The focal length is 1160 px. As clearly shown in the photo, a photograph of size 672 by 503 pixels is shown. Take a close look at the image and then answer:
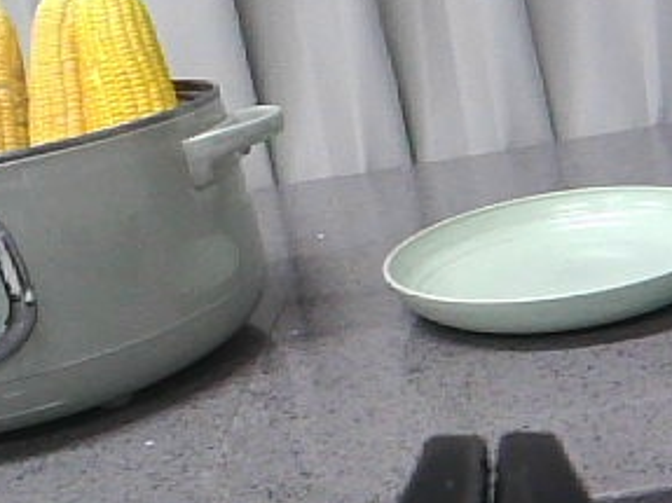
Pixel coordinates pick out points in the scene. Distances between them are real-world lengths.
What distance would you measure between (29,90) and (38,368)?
0.221m

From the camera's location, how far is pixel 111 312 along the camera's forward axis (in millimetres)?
557

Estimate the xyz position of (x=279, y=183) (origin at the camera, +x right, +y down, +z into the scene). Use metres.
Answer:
(-0.050, -0.061, 1.064)

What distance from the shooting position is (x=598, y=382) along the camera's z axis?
0.505 metres

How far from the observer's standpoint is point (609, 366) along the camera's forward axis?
1.702 ft

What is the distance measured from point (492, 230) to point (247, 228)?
157 millimetres

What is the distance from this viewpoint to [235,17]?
1.011 meters

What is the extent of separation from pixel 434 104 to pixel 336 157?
101mm

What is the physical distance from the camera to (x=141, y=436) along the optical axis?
0.558 meters

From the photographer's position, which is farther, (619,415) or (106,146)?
(106,146)

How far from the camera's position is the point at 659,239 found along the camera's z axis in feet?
2.115

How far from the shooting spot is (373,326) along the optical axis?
63.7 centimetres

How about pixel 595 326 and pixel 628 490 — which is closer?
pixel 628 490

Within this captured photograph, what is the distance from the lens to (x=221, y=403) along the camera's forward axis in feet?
1.888

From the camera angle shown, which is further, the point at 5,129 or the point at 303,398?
the point at 5,129

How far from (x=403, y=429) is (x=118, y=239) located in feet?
0.533

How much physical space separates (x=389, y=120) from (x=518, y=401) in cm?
55.9

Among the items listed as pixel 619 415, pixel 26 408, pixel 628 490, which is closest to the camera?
pixel 628 490

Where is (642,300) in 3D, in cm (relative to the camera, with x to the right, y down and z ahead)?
(14.6, 2.4, 53.9)

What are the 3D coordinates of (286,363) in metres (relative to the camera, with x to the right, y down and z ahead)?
(-0.025, 0.058, 0.609)

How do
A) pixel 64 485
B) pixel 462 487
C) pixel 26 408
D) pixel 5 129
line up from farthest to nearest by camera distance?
pixel 5 129 → pixel 26 408 → pixel 64 485 → pixel 462 487

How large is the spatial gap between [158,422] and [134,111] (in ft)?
0.596

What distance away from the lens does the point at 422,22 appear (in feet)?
3.371
